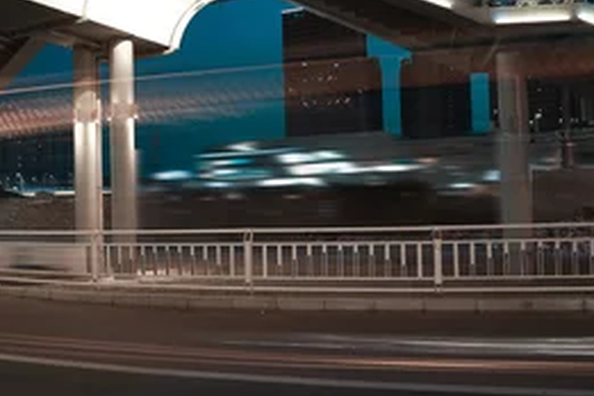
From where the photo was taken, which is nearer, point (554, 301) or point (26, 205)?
point (554, 301)

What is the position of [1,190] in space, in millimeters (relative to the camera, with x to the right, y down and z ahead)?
(-16845, -462, 38169)

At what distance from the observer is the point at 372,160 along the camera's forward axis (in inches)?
866

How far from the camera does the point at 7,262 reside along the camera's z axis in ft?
45.8

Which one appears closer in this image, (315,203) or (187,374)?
(187,374)

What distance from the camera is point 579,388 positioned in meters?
6.26

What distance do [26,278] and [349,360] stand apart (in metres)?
8.06

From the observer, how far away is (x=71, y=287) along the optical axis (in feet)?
41.2

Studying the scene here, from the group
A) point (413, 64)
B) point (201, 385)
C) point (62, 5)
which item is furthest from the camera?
point (413, 64)

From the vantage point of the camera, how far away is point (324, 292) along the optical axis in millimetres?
11041

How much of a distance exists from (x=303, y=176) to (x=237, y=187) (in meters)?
2.24

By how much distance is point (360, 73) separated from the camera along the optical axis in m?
26.1

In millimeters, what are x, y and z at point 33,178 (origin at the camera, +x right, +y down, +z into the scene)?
(-13171, -973, 33569)

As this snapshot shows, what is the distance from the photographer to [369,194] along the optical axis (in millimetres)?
21710

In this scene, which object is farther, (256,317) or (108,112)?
(108,112)

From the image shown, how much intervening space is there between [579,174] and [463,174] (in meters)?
5.19

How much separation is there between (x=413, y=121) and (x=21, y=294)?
1528 centimetres

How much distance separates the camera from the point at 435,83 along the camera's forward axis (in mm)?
21437

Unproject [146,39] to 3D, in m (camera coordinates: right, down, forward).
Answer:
(-3.64, -3.81, 16.41)

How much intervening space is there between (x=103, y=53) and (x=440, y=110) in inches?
585

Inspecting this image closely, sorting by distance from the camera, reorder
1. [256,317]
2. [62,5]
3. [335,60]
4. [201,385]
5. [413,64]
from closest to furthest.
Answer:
[201,385], [256,317], [62,5], [413,64], [335,60]

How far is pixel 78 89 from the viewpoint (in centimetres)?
1597

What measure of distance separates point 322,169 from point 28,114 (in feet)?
32.8
